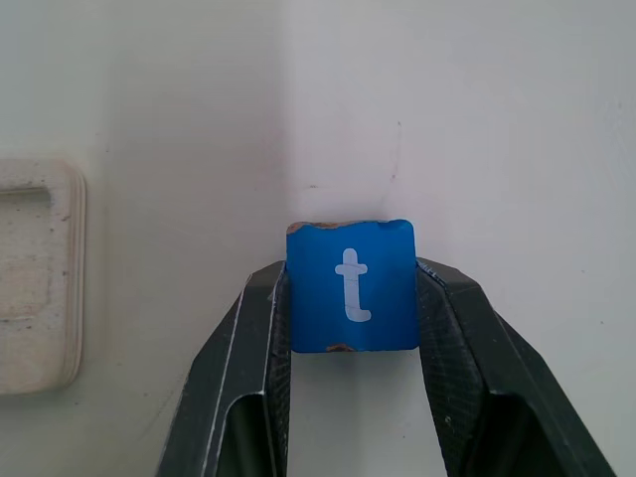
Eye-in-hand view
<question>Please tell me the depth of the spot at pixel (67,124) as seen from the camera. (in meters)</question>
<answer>Its depth is about 0.110 meters.</answer>
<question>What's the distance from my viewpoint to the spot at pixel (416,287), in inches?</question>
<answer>About 3.6 inches from the camera.</answer>
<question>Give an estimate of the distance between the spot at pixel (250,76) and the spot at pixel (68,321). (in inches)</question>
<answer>The distance is about 3.3 inches.</answer>
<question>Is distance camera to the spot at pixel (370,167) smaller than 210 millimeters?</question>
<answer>yep</answer>
